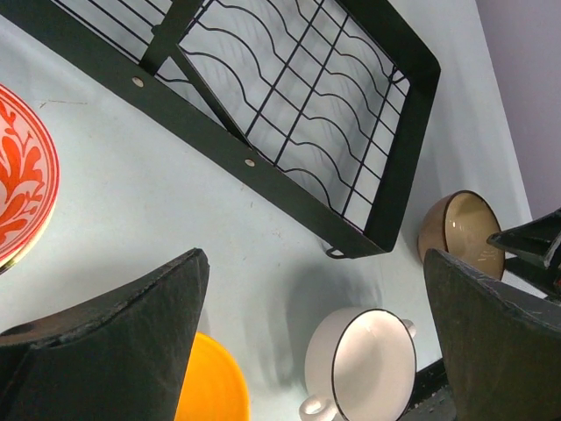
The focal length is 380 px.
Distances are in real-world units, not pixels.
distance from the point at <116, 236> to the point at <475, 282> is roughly 26.4 cm
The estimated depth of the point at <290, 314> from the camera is 35.9 cm.
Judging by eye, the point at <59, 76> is 29.8 cm from the camera.
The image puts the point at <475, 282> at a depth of 9.8 cm.
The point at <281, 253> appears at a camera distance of 36.7 cm.
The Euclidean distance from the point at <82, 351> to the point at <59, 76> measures 28.6 cm.
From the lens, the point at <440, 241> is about 40.9 cm away.
